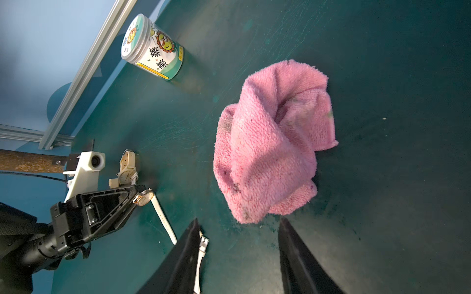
Question: How far in front of the end effector tip, along its axis, is the pink cloth at (273, 129)?
a: 20 millimetres b: 32 millimetres c: 51 millimetres d: 12 millimetres
Answer: c: 51 millimetres

Question: Say whether the pink cloth at (273, 129) is left of the gripper.
a: No b: Yes
Answer: a: No

